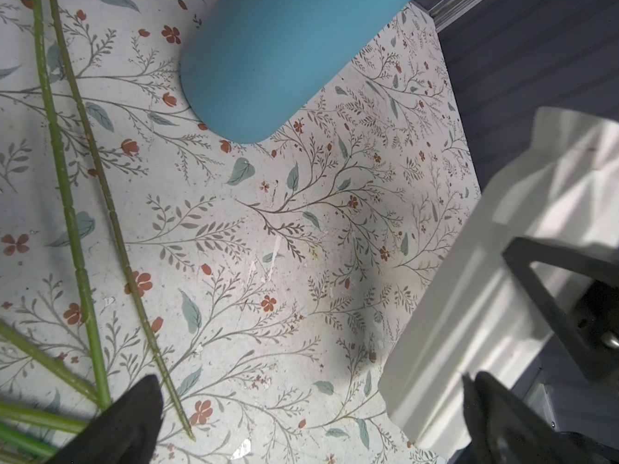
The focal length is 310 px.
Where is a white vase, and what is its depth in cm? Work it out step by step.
Position in the image: (560, 195)
Opposite edges: (406, 435), (615, 122)
Size in pixels = √((615 − 406)² + (435 − 122)²) = 376 px
Actual size ≈ 23.2 cm
Depth = focal length × actual size ÷ size in pixels = 310 × 23.2 ÷ 376 = 19.1 cm
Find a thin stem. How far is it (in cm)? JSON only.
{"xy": [81, 275], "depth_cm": 17.8}
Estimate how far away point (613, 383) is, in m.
0.173
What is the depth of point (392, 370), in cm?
24.9
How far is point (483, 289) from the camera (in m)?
0.209
